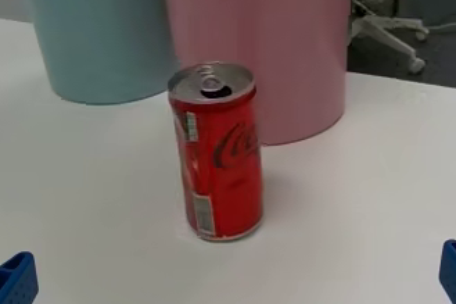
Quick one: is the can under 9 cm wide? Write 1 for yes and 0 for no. 1
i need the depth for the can 31.9 cm
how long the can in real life 11.3 cm
